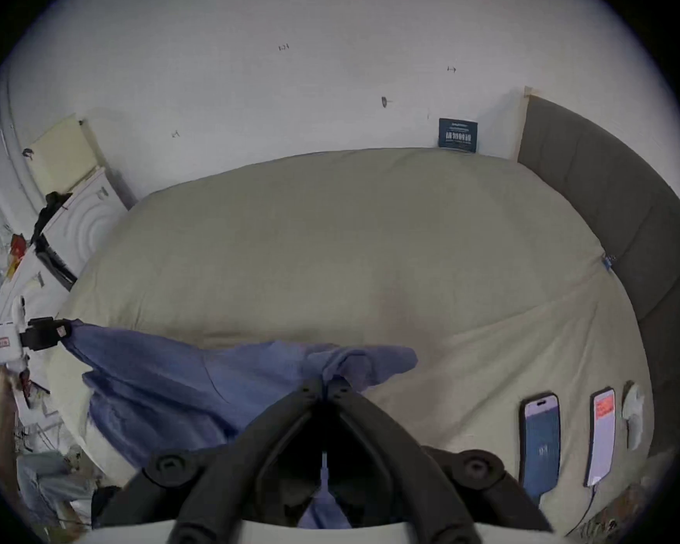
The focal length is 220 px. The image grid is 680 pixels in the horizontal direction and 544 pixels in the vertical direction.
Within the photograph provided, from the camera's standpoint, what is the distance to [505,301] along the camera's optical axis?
286 millimetres

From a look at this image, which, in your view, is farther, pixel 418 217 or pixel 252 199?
pixel 252 199

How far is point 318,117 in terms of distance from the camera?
749 mm

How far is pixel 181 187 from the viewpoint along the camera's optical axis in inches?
34.24

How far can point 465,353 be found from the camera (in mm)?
251

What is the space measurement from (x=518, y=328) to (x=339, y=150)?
887 mm

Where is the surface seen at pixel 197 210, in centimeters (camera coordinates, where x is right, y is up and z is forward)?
(-48.4, 21.5, 63.1)

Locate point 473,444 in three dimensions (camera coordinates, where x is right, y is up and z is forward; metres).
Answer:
(0.164, -0.203, 0.177)

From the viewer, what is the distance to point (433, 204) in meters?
0.469

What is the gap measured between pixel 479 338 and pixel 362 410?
0.883 ft

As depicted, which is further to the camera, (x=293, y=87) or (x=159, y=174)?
(x=159, y=174)

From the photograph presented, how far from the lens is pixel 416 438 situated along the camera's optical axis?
0.197 meters

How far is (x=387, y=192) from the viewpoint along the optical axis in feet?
1.719

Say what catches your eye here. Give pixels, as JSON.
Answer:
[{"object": "grey headboard", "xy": [619, 209]}]

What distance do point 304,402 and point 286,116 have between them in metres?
0.981

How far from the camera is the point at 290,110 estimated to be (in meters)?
0.721

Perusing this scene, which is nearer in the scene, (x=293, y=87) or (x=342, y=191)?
(x=342, y=191)

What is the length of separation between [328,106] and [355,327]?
0.840 metres
